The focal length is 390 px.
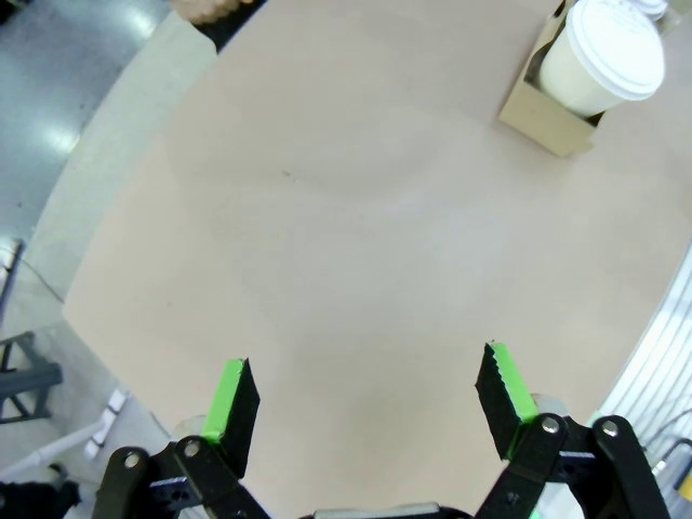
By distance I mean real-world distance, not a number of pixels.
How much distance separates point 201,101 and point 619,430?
0.485 metres

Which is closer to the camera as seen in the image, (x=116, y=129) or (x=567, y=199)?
(x=567, y=199)

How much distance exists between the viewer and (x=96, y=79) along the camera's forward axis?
4.898ft

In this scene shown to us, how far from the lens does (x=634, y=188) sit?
35.9 centimetres

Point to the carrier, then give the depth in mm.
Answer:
(547, 114), 314 mm

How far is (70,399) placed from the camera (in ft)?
4.971

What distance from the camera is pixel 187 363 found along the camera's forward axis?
415 mm

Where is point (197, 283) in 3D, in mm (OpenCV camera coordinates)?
(-165, 21, 416)

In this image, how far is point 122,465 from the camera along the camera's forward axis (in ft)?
0.269

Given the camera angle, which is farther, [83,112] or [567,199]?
[83,112]

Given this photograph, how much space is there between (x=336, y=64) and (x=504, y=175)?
222mm

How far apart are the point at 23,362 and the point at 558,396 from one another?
224.3cm

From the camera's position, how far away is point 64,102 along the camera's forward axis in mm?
1521

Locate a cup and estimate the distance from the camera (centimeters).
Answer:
(600, 54), 20.6 centimeters

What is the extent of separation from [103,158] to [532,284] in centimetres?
176.1

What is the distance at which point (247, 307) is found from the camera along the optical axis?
0.408 meters

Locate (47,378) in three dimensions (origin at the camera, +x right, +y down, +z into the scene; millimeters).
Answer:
(-1464, 558, 1468)

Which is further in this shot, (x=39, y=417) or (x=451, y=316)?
(x=39, y=417)

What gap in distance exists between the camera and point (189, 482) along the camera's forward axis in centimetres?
8.2
